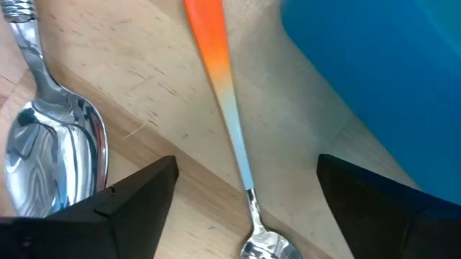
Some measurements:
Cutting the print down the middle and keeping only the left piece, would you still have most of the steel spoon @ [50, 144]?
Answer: yes
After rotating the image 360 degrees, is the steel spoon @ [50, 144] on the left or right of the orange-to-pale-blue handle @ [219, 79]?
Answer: left
